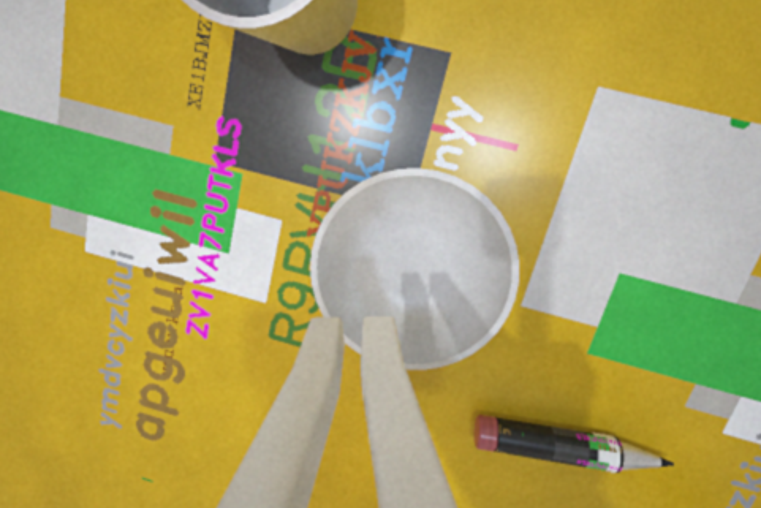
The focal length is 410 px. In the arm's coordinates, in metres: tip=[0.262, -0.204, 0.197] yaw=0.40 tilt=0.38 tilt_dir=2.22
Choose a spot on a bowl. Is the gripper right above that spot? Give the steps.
Bowl: at (416, 265)
Where the gripper would land: (387, 253)
Offset right in the image ~ 0.015 m
Offset up in the image ~ -0.006 m
Image right, in the arm's axes = (cos(yaw), sin(yaw)) = (cos(0.40), sin(0.40)) = (0.921, 0.389)
Image up, in the arm's axes = (-sin(yaw), cos(yaw)) = (-0.389, 0.921)
Move = offset right * image right + offset up * image up = 0.015 * (0.921, 0.389) + (-0.006) * (-0.389, 0.921) = (0.016, 0.000) m
Target = tip + move = (0.262, -0.204) + (0.016, 0.000) = (0.278, -0.204) m
Distance to move = sqrt(0.016**2 + 0.000**2) = 0.016 m
Lined up (within 0.02 m)? 0.016 < 0.02, so yes
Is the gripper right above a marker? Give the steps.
Marker: at (560, 445)
Where the gripper would land: (387, 253)
Offset right in the image ~ 0.088 m
Offset up in the image ~ -0.100 m
Image right, in the arm's axes = (cos(yaw), sin(yaw)) = (cos(0.40), sin(0.40)) = (0.921, 0.389)
Image up, in the arm's axes = (-sin(yaw), cos(yaw)) = (-0.389, 0.921)
Move = offset right * image right + offset up * image up = 0.088 * (0.921, 0.389) + (-0.100) * (-0.389, 0.921) = (0.120, -0.058) m
Target = tip + move = (0.262, -0.204) + (0.120, -0.058) = (0.382, -0.262) m
Distance to move = sqrt(0.120**2 + (-0.058)**2) = 0.133 m
Lined up (within 0.02 m)? 0.133 >= 0.02, so no
